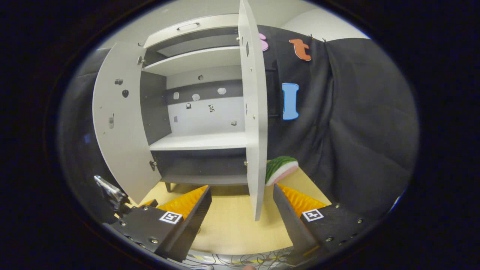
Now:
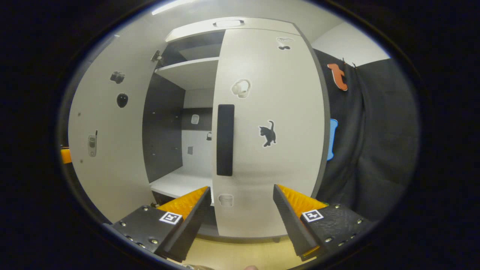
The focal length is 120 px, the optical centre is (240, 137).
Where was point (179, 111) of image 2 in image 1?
[164, 92]
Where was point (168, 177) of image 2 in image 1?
[162, 140]
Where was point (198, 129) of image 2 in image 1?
[179, 102]
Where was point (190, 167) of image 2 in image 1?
[177, 132]
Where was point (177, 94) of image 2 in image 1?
[160, 81]
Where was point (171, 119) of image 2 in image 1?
[159, 98]
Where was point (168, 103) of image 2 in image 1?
[155, 88]
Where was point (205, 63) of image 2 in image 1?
[174, 59]
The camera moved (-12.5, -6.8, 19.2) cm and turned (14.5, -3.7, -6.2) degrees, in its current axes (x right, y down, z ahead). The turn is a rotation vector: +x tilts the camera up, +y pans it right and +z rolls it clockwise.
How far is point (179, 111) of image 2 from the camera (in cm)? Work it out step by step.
Same point in image 1: (164, 92)
Lens distortion: too large to triangulate
Depth by eye ≈ 53.3 cm
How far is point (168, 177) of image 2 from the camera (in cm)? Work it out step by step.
Same point in image 1: (162, 140)
Lens distortion: too large to triangulate
Depth by eye ≈ 41.1 cm
